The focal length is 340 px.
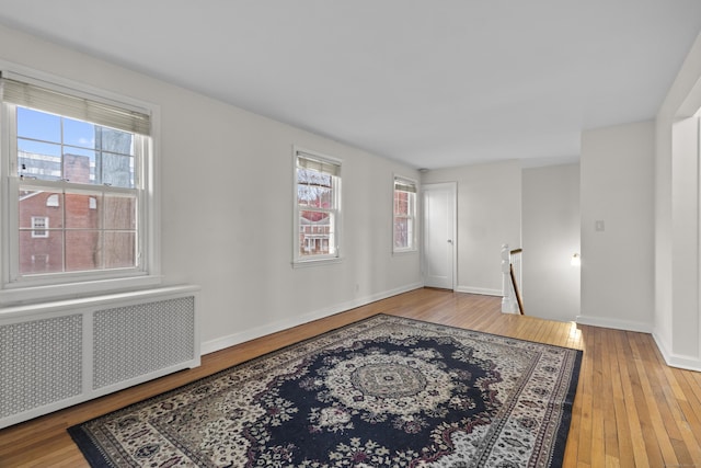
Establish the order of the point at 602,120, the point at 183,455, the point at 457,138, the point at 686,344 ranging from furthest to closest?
the point at 457,138 > the point at 602,120 > the point at 686,344 > the point at 183,455

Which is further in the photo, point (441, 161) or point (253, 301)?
point (441, 161)

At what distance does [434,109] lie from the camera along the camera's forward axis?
11.7 feet

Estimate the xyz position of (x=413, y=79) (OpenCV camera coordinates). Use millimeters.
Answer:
(538, -1320, 2879)

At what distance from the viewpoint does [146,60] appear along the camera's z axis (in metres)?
2.60

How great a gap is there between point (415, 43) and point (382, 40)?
0.23 metres

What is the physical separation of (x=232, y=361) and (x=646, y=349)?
406 centimetres

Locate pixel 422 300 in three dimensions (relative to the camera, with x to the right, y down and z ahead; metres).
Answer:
(1.20, 1.12, 5.63)

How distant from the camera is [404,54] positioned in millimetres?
2471

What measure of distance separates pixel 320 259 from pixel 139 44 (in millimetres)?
2974

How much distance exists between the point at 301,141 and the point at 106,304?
109 inches

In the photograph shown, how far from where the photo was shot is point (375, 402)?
91.7 inches

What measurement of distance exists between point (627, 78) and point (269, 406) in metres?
3.82

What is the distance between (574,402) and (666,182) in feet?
7.86

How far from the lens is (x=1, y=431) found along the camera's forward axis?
78.9 inches

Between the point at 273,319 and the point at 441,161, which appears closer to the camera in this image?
the point at 273,319

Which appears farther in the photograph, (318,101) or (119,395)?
(318,101)

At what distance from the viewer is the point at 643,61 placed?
2.56 metres

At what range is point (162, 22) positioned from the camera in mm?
2107

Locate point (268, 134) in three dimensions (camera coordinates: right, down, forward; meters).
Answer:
(-0.94, -1.15, 3.88)

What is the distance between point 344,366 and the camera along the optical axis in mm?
2924

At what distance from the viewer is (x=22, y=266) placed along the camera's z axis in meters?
2.28

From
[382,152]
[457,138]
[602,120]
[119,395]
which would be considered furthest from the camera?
[382,152]
